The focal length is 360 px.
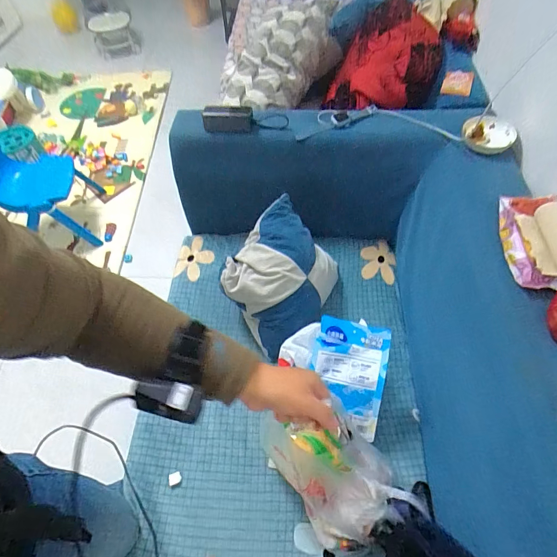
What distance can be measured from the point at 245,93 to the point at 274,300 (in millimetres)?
822

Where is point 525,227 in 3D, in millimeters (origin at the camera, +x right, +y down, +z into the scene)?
(474, -98, 681)

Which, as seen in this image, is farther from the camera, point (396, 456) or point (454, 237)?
point (454, 237)

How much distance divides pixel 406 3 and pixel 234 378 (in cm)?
147.7

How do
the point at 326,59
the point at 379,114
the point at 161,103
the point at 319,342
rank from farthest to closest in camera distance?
the point at 161,103 → the point at 326,59 → the point at 379,114 → the point at 319,342

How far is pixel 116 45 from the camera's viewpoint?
2.246 m

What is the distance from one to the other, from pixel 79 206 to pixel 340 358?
58.32 inches

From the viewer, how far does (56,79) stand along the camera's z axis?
6.384 ft

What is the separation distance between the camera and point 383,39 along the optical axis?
3.630 ft

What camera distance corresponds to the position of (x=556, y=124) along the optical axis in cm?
73.9

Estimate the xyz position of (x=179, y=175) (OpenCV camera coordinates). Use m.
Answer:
(-0.298, -0.308, 1.067)

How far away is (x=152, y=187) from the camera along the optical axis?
1.758 metres

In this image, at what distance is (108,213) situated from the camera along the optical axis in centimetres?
164.5

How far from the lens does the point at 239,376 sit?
374 mm

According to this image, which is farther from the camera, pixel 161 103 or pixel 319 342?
pixel 161 103

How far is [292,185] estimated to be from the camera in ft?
3.494

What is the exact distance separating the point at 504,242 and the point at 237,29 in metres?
1.699

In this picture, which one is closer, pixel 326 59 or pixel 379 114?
pixel 379 114

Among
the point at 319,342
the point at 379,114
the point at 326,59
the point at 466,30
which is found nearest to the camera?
the point at 319,342

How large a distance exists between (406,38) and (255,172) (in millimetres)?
585

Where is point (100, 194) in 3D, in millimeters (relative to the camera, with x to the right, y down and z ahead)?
(-849, -399, 1690)

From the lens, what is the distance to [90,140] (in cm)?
196.0

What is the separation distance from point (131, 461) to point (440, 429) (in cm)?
68.4
